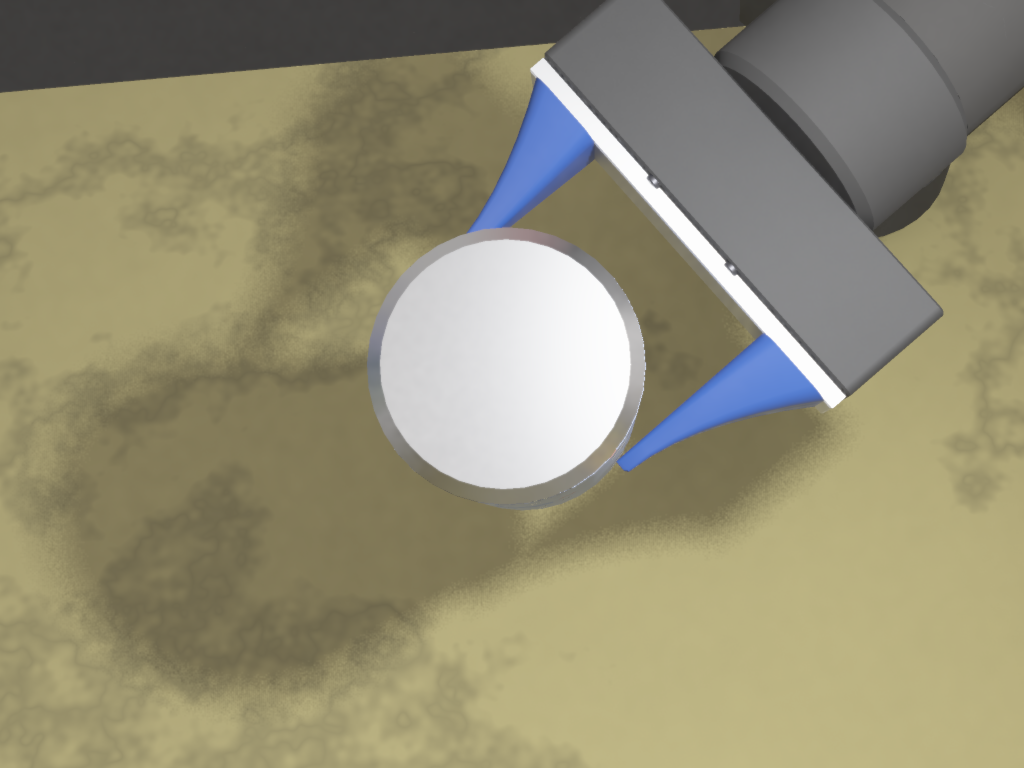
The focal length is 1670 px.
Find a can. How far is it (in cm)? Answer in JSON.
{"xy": [507, 368], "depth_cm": 43.8}
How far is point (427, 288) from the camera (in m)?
0.44
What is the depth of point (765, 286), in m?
0.48
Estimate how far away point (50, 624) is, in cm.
69.5
